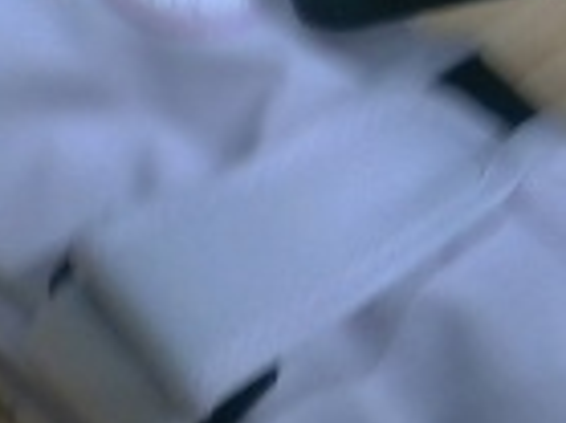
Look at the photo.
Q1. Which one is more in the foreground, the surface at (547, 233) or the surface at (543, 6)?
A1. surface at (547, 233)

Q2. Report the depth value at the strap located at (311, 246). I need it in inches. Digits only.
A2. 4.7

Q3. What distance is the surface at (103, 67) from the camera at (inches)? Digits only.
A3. 5.1

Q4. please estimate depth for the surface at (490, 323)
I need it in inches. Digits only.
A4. 4.9

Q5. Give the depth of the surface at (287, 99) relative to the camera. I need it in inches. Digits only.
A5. 5.2

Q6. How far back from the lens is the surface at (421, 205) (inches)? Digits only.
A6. 5.1

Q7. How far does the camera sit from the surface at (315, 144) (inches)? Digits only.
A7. 5.1

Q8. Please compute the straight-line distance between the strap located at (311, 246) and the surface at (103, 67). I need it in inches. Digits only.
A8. 1.6

